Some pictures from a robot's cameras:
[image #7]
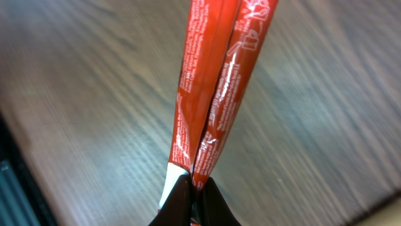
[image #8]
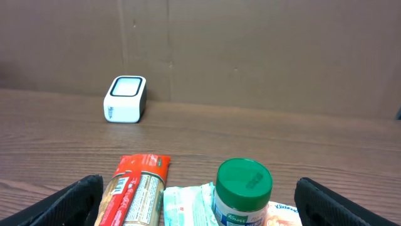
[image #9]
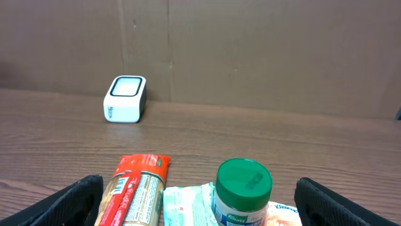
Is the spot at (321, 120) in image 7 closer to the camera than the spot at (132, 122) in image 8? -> Yes.
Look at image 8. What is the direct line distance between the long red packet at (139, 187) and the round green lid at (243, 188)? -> Around 0.144 m.
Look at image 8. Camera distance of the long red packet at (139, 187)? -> Around 0.280 m.
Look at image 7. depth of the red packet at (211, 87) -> Around 0.074 m.
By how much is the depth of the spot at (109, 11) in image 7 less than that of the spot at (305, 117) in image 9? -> 0.342 m.
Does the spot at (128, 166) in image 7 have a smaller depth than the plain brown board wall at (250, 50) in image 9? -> Yes.
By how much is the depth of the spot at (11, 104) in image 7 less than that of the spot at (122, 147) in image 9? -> 0.162 m.
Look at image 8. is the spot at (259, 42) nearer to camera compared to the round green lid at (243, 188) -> No.
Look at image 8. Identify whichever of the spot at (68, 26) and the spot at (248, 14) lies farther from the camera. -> The spot at (68, 26).
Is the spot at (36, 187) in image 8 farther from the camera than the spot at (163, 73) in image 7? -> Yes.
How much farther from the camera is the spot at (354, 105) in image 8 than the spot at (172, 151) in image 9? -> 0.152 m.
